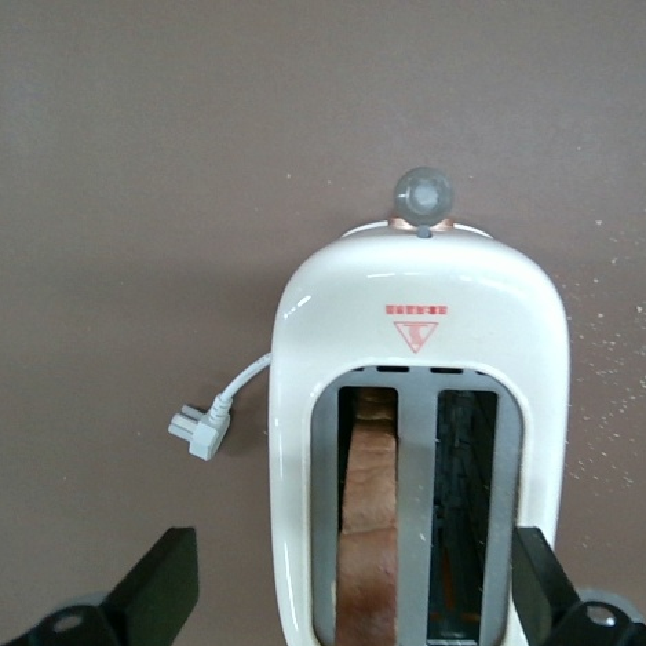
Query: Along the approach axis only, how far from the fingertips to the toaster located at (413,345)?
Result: 5.3 centimeters
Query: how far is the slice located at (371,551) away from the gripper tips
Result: 0.9 centimeters
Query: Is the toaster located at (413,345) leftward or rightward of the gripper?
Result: right
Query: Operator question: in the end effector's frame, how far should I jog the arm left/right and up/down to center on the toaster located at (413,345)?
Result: 2.0 centimeters right, 5.4 centimeters up
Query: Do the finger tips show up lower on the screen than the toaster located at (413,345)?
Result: yes
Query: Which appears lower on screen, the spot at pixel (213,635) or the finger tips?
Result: the spot at pixel (213,635)
